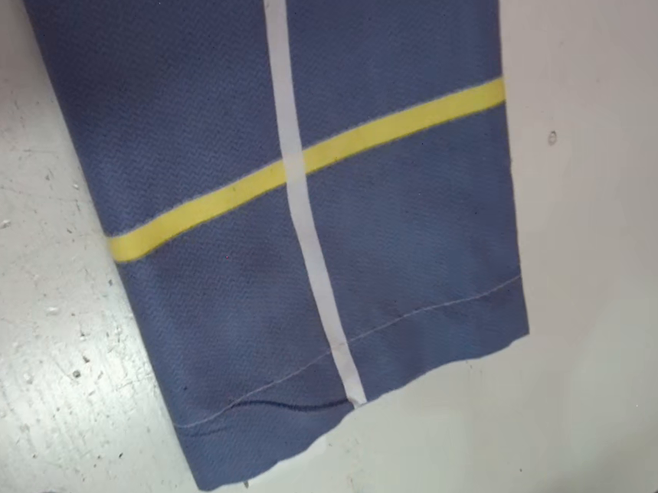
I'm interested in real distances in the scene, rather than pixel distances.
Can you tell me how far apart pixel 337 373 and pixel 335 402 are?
1.3 centimetres

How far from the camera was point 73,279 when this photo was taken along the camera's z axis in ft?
0.526

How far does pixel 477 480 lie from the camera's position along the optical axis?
0.987ft

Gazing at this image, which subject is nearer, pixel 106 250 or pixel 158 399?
pixel 106 250

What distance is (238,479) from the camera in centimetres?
21.1

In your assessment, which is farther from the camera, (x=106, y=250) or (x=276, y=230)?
(x=276, y=230)

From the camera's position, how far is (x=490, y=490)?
30.9 centimetres

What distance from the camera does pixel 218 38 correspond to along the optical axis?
0.161 m

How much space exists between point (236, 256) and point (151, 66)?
69 mm

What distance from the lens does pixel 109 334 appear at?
0.565ft

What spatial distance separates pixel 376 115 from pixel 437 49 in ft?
0.101

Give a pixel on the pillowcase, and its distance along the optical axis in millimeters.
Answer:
(263,103), 175 millimeters

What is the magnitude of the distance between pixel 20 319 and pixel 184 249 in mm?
60

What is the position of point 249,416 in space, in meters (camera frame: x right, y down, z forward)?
(-0.033, 0.063, 0.204)

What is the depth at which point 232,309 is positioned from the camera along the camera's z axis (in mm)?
189

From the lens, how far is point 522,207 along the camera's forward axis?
0.257 metres

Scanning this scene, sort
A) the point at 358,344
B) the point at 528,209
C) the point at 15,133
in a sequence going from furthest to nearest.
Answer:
the point at 528,209 > the point at 358,344 > the point at 15,133

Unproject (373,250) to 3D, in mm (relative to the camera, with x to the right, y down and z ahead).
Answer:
(15, 1, 216)
